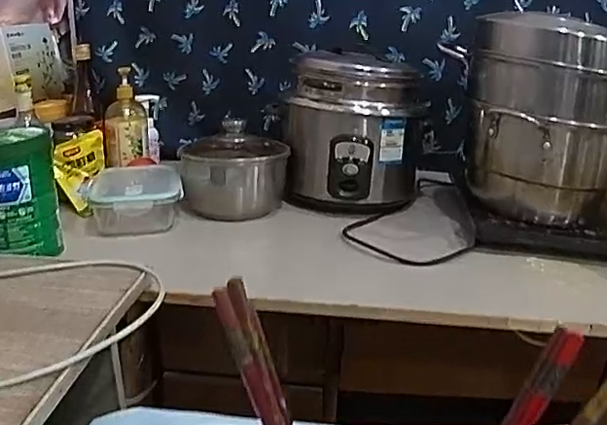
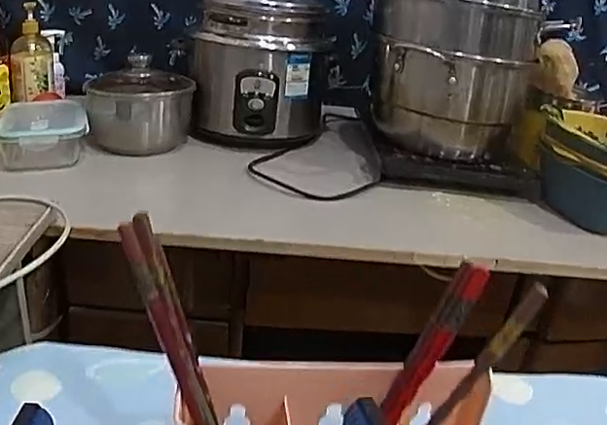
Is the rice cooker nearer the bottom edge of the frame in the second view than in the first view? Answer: no
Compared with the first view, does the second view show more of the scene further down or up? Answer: down
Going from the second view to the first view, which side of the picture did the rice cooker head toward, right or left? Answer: right
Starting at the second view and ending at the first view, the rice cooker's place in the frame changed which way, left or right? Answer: right
